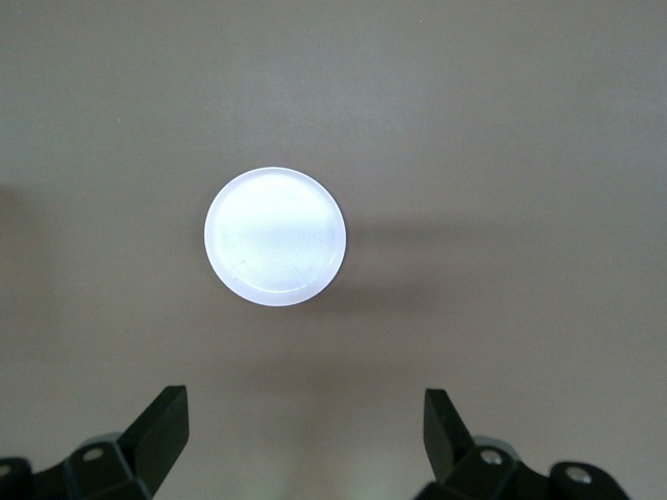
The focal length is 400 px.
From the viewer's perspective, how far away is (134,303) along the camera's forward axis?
0.564 m

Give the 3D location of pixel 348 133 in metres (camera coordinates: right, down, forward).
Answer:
(0.016, -0.151, 0.516)

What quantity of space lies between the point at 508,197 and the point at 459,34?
0.698 feet

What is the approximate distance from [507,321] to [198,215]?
1.478 feet

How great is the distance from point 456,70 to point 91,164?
0.484 metres

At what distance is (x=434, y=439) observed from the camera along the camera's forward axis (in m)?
0.136

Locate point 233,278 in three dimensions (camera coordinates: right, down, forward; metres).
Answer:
(-0.139, 0.037, 0.549)

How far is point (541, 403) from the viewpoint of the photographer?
591 mm

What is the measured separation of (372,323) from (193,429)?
0.317m

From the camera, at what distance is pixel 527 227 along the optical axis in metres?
0.541

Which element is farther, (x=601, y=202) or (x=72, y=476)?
(x=601, y=202)

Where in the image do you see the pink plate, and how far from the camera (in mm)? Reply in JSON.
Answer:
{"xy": [275, 236], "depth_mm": 545}

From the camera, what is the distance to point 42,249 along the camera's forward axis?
547mm

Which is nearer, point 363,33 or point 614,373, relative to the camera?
point 363,33

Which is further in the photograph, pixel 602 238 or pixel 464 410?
pixel 464 410

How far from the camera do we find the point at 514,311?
1.851 feet

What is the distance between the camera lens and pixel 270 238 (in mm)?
545

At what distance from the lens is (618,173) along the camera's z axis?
525 mm
